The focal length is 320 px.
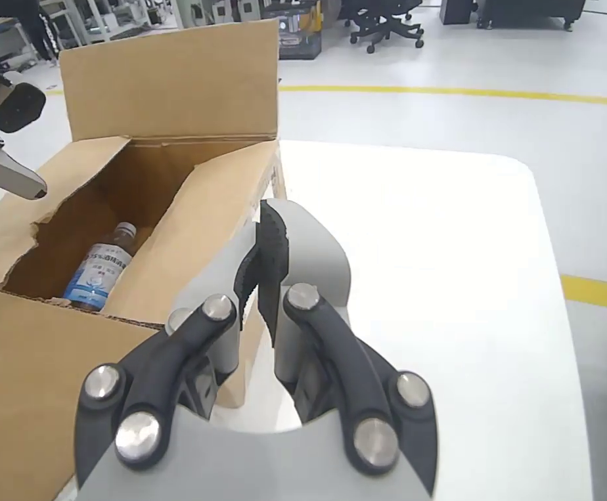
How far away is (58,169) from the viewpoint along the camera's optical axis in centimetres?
33.7

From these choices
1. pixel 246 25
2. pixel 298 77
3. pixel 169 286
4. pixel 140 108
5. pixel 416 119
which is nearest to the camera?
pixel 169 286

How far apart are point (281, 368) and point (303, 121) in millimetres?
1994

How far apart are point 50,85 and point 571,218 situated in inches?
180.89

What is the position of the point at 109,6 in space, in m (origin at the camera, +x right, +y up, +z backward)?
(-2.615, 3.299, -3.595)

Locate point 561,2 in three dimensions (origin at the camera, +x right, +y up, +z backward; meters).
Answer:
(2.152, 2.031, -2.442)

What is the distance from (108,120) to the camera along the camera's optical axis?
368 millimetres

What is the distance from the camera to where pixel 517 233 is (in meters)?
0.430

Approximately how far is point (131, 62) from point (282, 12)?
2.730m

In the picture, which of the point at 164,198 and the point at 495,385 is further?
the point at 164,198

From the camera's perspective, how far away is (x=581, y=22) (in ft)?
8.618

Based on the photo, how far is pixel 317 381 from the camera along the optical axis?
3.20 inches

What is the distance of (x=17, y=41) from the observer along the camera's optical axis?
11.413 feet

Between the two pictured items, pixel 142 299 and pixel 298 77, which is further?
pixel 298 77

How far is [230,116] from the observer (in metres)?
0.333

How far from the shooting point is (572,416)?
0.290 metres

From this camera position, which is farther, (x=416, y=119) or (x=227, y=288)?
(x=416, y=119)

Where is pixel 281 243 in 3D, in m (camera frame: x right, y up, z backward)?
(-0.008, 0.002, -0.107)

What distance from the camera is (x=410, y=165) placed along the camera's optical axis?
543 millimetres

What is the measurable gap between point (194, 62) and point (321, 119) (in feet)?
5.567

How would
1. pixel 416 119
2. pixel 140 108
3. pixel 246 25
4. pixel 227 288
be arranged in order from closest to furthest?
1. pixel 227 288
2. pixel 246 25
3. pixel 140 108
4. pixel 416 119

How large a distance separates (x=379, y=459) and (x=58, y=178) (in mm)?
412

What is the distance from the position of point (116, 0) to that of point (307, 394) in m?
5.749
